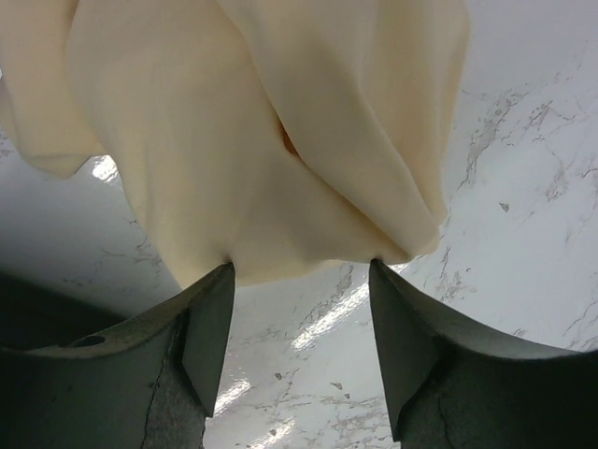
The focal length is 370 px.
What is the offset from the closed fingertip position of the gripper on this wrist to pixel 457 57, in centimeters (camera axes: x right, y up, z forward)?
(7.3, 9.7, 2.0)

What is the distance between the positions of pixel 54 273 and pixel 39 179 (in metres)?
0.07

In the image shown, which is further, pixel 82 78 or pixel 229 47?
pixel 82 78

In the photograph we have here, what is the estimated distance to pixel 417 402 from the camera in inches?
3.46

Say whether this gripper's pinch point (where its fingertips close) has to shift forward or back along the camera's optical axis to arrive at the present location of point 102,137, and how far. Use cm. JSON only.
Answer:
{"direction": "forward", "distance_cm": 1.9}

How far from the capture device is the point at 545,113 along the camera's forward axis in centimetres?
25.9

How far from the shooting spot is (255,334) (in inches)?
12.62

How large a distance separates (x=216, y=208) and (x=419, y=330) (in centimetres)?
8.9

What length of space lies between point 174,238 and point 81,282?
173 mm

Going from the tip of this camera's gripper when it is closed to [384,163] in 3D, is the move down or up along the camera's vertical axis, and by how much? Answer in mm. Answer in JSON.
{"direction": "up", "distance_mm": 40}

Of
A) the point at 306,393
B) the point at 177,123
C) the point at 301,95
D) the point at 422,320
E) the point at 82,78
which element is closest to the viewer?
the point at 422,320

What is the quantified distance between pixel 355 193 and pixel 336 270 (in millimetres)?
180

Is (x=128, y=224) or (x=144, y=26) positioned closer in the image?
(x=144, y=26)

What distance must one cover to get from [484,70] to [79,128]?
0.819 ft

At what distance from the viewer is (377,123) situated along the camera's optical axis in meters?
0.12

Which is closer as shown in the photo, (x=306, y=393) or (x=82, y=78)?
(x=82, y=78)

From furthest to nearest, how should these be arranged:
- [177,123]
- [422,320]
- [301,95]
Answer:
[177,123]
[301,95]
[422,320]

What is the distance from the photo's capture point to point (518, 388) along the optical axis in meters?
0.05

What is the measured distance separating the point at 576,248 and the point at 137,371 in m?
0.37

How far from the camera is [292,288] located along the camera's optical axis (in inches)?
11.91

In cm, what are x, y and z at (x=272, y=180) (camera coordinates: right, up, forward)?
(-1.1, 1.6, 13.1)

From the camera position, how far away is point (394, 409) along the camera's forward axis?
110 millimetres

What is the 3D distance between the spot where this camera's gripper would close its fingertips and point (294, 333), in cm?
19.3

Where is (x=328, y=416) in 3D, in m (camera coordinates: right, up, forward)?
(0.025, -0.202, 0.385)

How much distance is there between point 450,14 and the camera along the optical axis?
15.8cm

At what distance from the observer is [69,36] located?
169 mm

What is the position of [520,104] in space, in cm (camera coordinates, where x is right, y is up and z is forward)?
(15.2, 8.5, 25.4)
